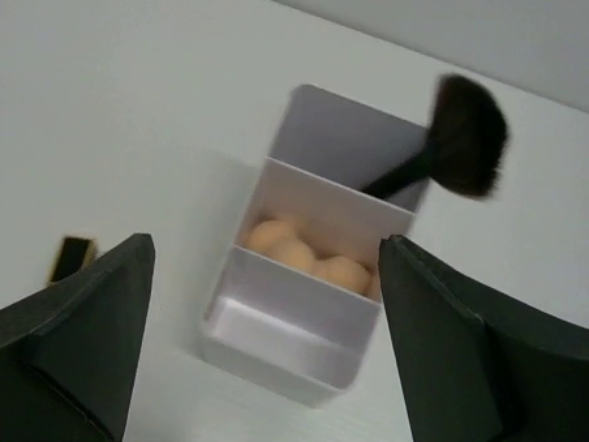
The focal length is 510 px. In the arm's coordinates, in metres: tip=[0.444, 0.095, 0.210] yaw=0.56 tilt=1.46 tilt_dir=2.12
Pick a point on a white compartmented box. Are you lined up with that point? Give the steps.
White compartmented box: at (287, 330)
Where the gripper would land if lowered vertically: (233, 401)
Error right in the picture ≈ 0.036 m
Error up in the picture ≈ 0.046 m
Picture right, in the arm's axes = (cos(yaw), sin(yaw)) = (cos(0.56), sin(0.56)) = (0.847, 0.531)
Picture up, in the arm's axes = (-sin(yaw), cos(yaw)) = (-0.531, 0.847)
Move = error right × picture right + error up × picture up = 0.036 × (0.847, 0.531) + 0.046 × (-0.531, 0.847) = (0.006, 0.058) m
New position = tip + move = (0.444, 0.095) + (0.006, 0.058) = (0.450, 0.153) m
Distance to move = √(0.006² + 0.058²) = 0.058 m
Lined up (within 0.02 m)? 0.058 ≥ 0.02, so no
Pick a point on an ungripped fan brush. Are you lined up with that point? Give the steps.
Ungripped fan brush: at (461, 154)
Where the gripper would land if lowered vertically: (233, 401)
Error right in the picture ≈ 0.108 m
Error up in the picture ≈ 0.089 m
Picture right, in the arm's axes = (cos(yaw), sin(yaw)) = (cos(0.56), sin(0.56)) = (0.847, 0.531)
Picture up, in the arm's axes = (-sin(yaw), cos(yaw)) = (-0.531, 0.847)
Move = error right × picture right + error up × picture up = 0.108 × (0.847, 0.531) + 0.089 × (-0.531, 0.847) = (0.044, 0.133) m
New position = tip + move = (0.444, 0.095) + (0.044, 0.133) = (0.488, 0.228) m
Distance to move = √(0.044² + 0.133²) = 0.140 m
Lined up (within 0.02 m)? 0.140 ≥ 0.02, so no
